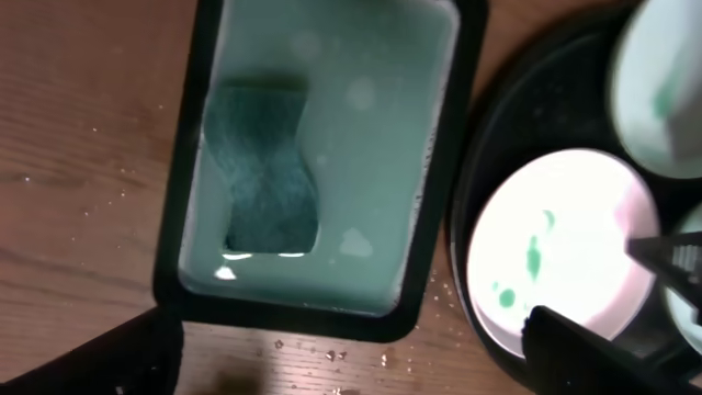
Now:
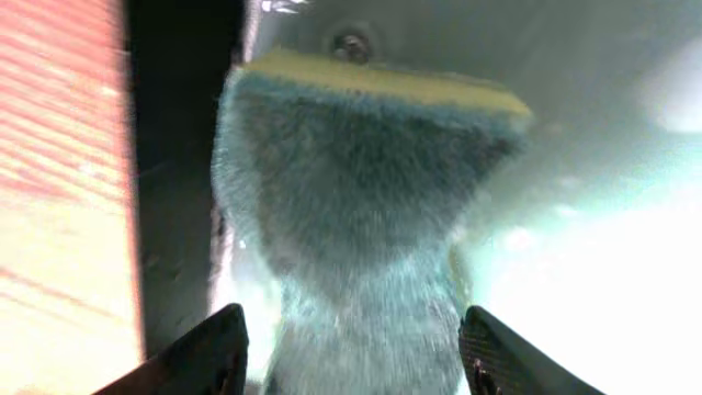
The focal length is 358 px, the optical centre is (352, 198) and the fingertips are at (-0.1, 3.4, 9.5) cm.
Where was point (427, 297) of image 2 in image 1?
[295, 174]
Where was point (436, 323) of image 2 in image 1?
[300, 185]
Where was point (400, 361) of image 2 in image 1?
[288, 204]
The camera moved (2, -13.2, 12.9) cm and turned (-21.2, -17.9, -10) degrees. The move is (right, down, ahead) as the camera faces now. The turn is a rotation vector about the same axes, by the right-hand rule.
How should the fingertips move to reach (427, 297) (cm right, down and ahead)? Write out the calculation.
Same point in image 1: (295, 174)
Lens distortion: small
With the camera's turn undone = (295, 174) rotated by (21.2, 17.9, 10) degrees = (427, 30)
Disparity in y = 30 - 297 = -267 px
Pixels from centre = 30 - 198 = -168 px
Depth = (focal length * move down - pixels from centre * move ahead) / disparity = (358 * (-13.2) - (-168) * 12.9) / (-267) = (-4725.6 - (-2167.2)) / (-267) = -2558.4 / (-267) = 9.6 cm
Right of the camera = (x - centre x) * depth / focal length = (427 - 352) * 9.6 / 358 = 2.0 cm
Down from the camera = (y - centre y) * depth / focal length = (297 - 198) * 9.6 / 358 = 2.7 cm
Offset = (right, down, depth) - fingertips = (2.0, 2.7, 9.6) - (-0.1, 3.4, 9.5) = (2.1, -0.7, 0.1) cm
Would closing now pinch that exact spot? maybe
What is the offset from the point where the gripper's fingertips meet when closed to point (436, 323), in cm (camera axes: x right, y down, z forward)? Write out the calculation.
Same point in image 1: (300, 185)
Lens distortion: small
With the camera's turn undone = (300, 185) rotated by (21.2, 17.9, 10) degrees = (430, 43)
Disparity in y = 43 - 323 = -280 px
Pixels from centre = 43 - 198 = -155 px
Depth = (focal length * move down - pixels from centre * move ahead) / disparity = (358 * (-13.2) - (-155) * 12.9) / (-280) = (-4725.6 - (-1999.5)) / (-280) = -2726.1 / (-280) = 9.7 cm
Right of the camera = (x - centre x) * depth / focal length = (436 - 352) * 9.7 / 358 = 2.3 cm
Down from the camera = (y - centre y) * depth / focal length = (323 - 198) * 9.7 / 358 = 3.4 cm
Offset = (right, down, depth) - fingertips = (2.3, 3.4, 9.7) - (-0.1, 3.4, 9.5) = (2.4, 0.0, 0.2) cm
Would closing now pinch that exact spot? maybe
